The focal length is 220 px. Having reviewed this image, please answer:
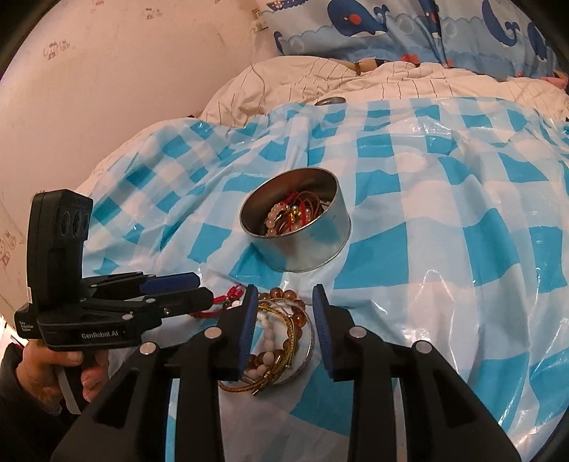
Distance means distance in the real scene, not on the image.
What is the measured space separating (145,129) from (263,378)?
25.62 inches

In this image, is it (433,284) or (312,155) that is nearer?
(433,284)

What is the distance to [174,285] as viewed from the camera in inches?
7.17

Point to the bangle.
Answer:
[284,341]

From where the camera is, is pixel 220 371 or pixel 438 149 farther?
pixel 438 149

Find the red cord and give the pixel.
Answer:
(231,295)

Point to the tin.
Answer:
(294, 227)

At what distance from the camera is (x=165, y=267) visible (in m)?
0.25

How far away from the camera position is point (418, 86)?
433mm

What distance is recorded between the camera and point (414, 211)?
15.8 centimetres

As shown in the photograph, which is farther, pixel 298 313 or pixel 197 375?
pixel 298 313

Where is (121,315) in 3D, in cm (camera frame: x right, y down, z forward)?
(-9.7, 4.5, 9.7)

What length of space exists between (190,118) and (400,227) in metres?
0.56

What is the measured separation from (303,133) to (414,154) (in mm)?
187

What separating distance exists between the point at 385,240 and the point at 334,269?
49 millimetres

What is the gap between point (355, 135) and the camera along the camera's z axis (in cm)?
32.3

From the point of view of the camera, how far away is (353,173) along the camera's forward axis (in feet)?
0.86

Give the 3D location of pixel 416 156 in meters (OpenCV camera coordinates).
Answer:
(0.179, -0.112, 0.246)

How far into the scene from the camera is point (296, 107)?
42.9 cm

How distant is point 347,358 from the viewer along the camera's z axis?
0.221ft
